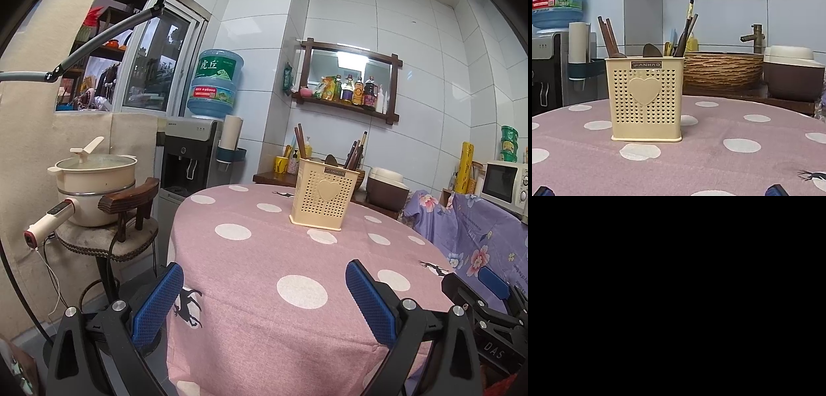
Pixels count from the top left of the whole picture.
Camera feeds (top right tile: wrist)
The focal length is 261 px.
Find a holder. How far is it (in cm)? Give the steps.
Location: (645, 99)
Opposite edges: (609, 99), (681, 99)
Span in the image = 681 − 609 = 72 px
True span ≈ 12.9 cm
Distance = focal length × true span ÷ span in the image = 261 × 12.9 ÷ 72 = 46.8 cm
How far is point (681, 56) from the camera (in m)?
0.467
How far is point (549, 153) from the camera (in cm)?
42.3
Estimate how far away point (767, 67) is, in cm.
84.6
